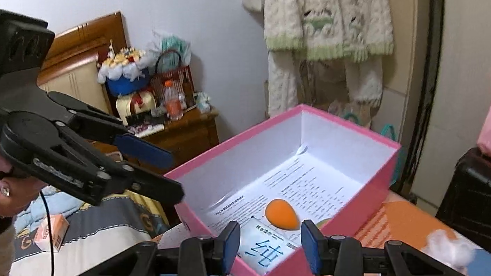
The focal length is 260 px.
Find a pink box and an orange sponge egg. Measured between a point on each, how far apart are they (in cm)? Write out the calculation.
Pink box: pixel (374, 179), depth: about 31.1 cm
Orange sponge egg: pixel (282, 213), depth: about 37.1 cm
Difference across the image: about 12.6 cm
Depth difference = 37.1 - 31.1 = 6.0 cm
Total distance = sqrt(difference across the image^2 + depth difference^2) = sqrt(12.6^2 + 6.0^2) = 14.0 cm
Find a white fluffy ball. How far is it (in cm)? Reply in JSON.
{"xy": [451, 246], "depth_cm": 26.4}
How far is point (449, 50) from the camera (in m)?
0.693
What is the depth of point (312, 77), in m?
1.431
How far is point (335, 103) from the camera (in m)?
1.182
